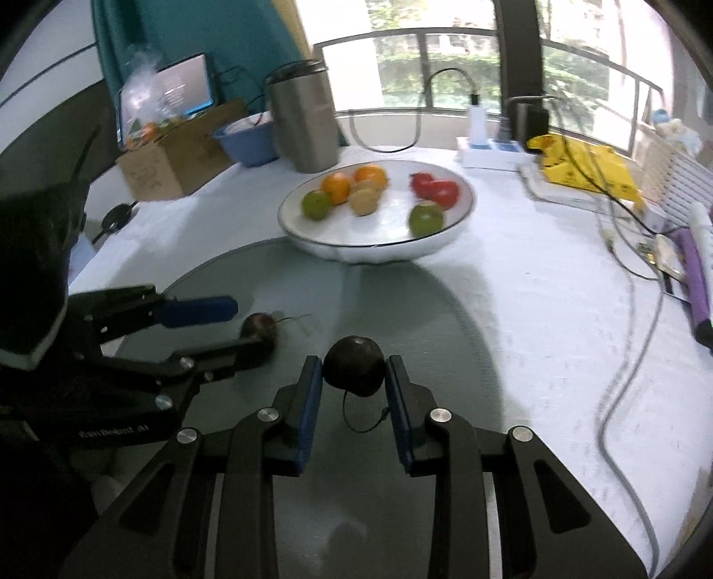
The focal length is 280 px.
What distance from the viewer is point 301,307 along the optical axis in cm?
19.4

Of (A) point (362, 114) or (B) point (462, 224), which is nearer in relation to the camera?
(B) point (462, 224)

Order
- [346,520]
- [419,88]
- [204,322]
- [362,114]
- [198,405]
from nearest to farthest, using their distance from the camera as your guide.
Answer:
1. [346,520]
2. [198,405]
3. [204,322]
4. [419,88]
5. [362,114]

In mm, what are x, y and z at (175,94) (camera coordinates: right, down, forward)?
(-391, -431, 390)

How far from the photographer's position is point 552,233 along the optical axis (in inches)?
8.06

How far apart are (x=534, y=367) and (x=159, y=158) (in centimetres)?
57.2

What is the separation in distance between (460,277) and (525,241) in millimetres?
81

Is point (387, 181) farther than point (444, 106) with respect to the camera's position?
No

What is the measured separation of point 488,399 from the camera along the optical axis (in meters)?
0.124

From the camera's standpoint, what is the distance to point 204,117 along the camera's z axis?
0.393 meters

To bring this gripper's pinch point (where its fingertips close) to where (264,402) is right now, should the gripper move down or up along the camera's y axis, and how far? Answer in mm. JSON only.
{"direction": "down", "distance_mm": 30}

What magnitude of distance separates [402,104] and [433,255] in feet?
6.276

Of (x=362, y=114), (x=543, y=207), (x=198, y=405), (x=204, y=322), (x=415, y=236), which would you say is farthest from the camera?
(x=362, y=114)

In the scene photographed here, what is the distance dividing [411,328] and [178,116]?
0.538 metres

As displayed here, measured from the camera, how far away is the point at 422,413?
0.081 metres

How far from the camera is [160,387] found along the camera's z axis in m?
0.095

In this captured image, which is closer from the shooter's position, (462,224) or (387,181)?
(462,224)

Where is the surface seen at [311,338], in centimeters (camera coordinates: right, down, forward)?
(-2.7, 3.1, 17.4)

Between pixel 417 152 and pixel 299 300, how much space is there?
0.320 metres

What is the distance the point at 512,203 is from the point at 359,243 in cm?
17.4

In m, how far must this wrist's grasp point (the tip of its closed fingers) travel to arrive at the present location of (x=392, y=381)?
0.032

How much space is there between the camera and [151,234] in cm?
35.0

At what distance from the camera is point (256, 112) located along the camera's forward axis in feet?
1.689

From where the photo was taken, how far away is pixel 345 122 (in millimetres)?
1771

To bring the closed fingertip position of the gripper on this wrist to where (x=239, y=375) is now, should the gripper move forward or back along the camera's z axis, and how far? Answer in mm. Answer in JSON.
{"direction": "forward", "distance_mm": 33}

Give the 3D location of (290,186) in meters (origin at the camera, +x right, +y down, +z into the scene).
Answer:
(-0.087, -0.145, 0.358)

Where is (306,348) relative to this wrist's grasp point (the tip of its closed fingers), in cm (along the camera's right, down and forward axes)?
(-3.1, 0.0, 4.0)
